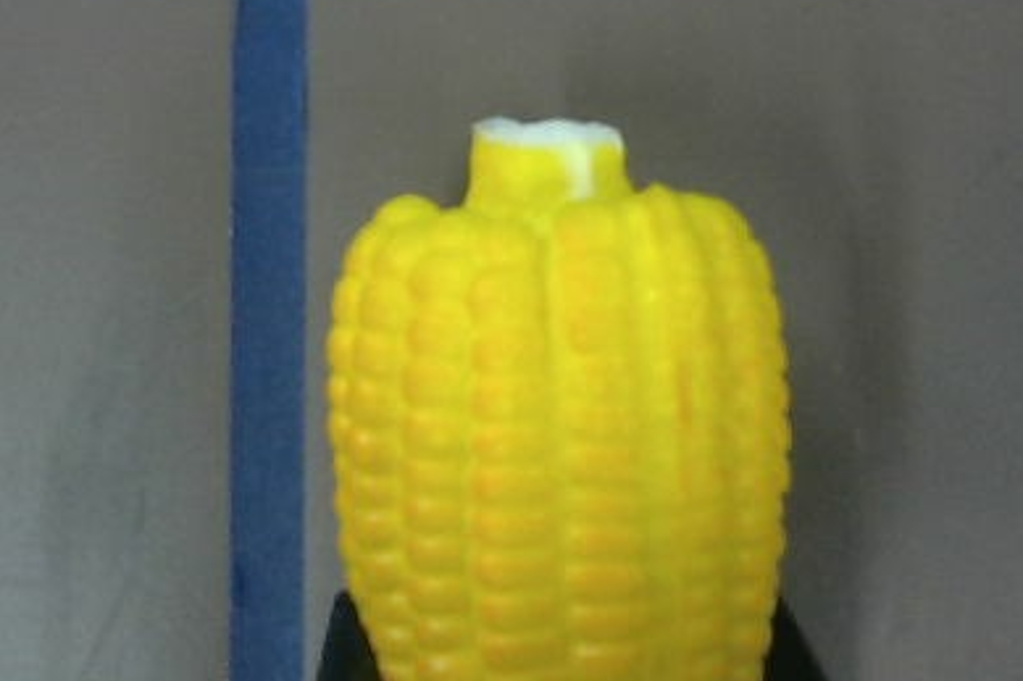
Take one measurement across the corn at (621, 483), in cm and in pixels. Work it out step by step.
Actual span: about 4.6 cm
Opposite edges: (337, 483), (787, 483)
Apparent span = 787 - 337 = 450 px
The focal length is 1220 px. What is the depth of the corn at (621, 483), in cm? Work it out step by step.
Depth = focal length * actual span / apparent span = 1220 * 4.6 / 450 = 12.5 cm
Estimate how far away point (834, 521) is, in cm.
16.5
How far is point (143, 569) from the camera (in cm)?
16.4
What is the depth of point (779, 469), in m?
0.125
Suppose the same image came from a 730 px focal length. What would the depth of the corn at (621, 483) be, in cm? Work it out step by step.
Depth = focal length * actual span / apparent span = 730 * 4.6 / 450 = 7.5 cm
